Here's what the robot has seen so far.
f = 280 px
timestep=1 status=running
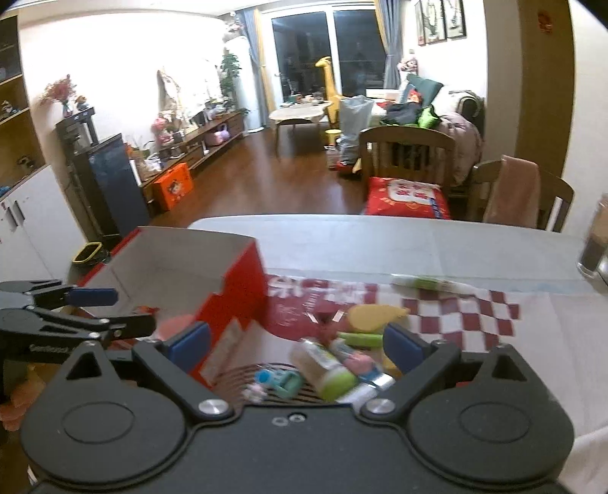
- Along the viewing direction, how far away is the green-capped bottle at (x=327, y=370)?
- 11.6 in
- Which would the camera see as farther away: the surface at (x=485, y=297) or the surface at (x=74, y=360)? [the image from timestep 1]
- the surface at (x=485, y=297)
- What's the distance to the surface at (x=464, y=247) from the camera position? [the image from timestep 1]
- 19.0 in
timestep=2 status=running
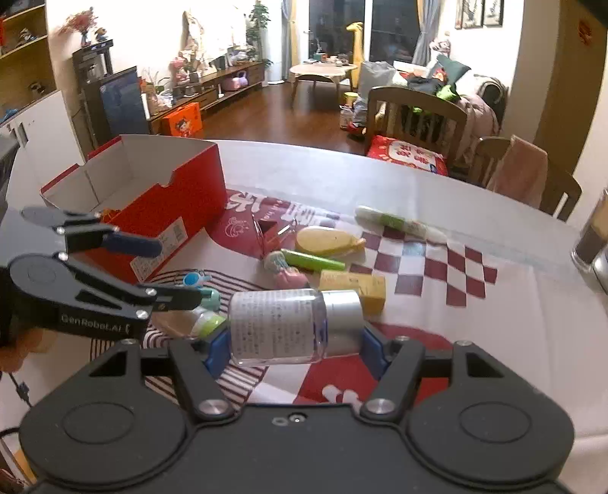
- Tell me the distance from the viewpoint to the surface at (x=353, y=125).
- 89.6 in
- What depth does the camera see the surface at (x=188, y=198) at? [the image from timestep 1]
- 102.6 in
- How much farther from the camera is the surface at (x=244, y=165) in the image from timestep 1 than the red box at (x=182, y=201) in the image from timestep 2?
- 109.2 in
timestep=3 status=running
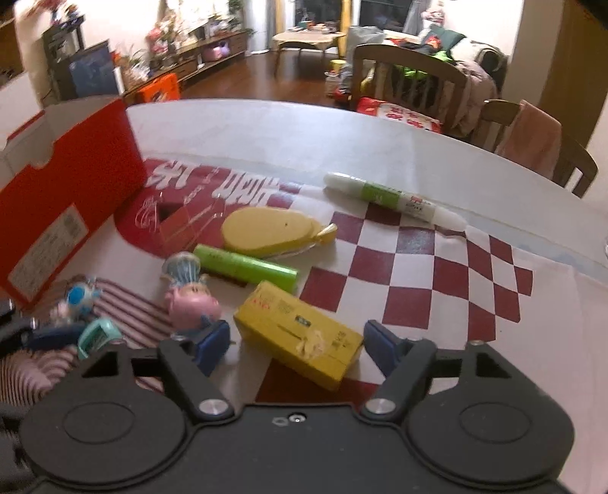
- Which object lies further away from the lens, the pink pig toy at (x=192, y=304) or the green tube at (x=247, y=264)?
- the green tube
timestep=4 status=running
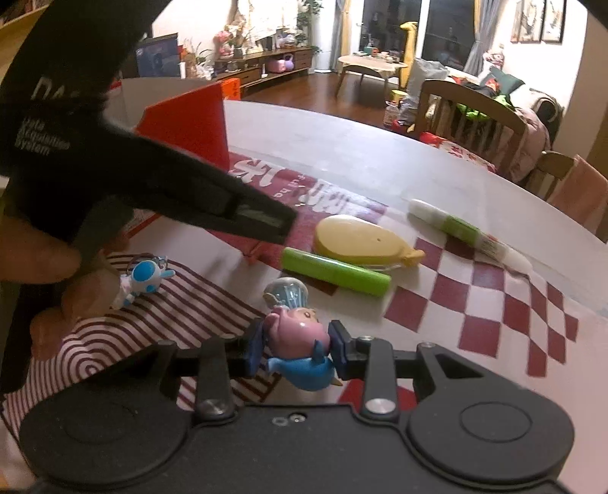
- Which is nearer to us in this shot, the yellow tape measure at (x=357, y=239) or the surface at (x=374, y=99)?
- the yellow tape measure at (x=357, y=239)
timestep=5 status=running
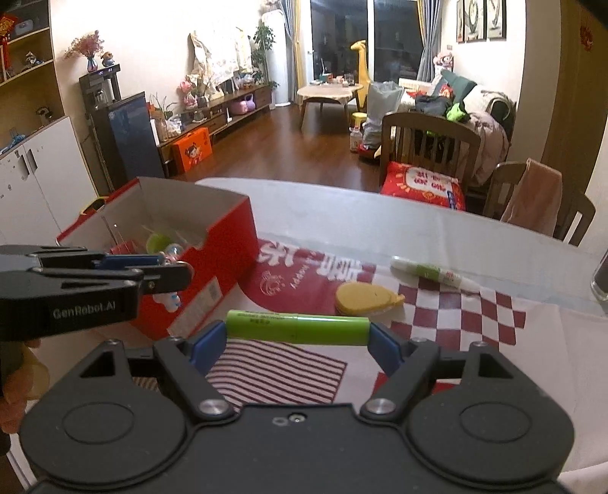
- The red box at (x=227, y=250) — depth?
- 14.1 in
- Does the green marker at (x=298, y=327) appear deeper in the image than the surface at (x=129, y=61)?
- no
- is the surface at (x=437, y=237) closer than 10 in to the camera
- no
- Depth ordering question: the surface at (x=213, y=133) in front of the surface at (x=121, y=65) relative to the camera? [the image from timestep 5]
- no
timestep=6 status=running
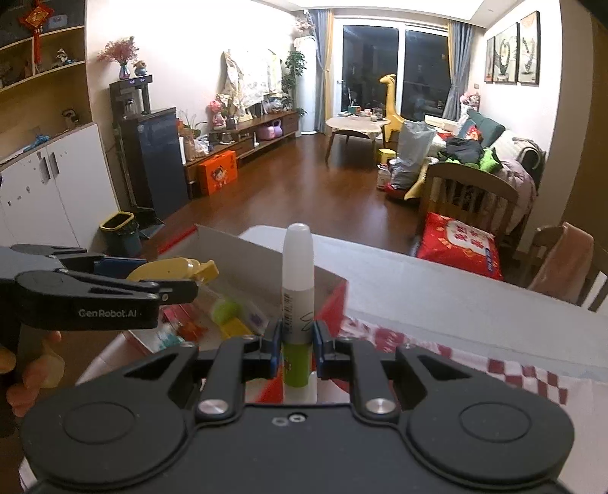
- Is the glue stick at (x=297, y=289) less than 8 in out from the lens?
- yes
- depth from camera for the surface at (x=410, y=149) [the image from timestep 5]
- 61.9 in
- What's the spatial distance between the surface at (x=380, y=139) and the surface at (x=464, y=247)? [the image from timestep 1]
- 33.2 in
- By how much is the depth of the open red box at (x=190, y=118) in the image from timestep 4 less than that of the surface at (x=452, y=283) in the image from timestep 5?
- 5.1 in
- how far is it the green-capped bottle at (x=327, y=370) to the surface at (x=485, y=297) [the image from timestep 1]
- 11.0 in
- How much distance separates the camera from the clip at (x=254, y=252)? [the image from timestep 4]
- 8.8 in
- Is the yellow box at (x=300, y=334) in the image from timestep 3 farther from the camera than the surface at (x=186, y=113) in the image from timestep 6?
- no
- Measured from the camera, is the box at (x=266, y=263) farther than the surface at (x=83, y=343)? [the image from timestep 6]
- no
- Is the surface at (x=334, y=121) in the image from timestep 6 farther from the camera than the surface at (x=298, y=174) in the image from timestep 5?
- yes
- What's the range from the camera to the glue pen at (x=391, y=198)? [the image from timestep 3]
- 9.3 in
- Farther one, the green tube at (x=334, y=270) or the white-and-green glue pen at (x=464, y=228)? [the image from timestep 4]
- the white-and-green glue pen
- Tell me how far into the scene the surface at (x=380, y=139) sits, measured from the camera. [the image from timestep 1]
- 45.3 in
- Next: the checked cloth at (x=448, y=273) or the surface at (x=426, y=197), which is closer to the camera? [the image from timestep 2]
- the checked cloth at (x=448, y=273)
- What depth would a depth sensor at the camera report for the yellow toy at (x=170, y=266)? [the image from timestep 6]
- 7.9 in
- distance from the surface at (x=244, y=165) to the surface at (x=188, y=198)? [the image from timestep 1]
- 33.0 in
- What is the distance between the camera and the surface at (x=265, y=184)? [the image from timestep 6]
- 105.7 in
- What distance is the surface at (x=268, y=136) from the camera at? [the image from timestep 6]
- 134.5 in
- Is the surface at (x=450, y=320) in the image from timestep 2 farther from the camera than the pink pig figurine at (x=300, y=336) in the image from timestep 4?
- yes
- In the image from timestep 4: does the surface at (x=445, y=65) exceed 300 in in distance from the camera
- no
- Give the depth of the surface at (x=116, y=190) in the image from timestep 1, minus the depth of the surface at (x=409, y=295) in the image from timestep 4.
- 66.2 in
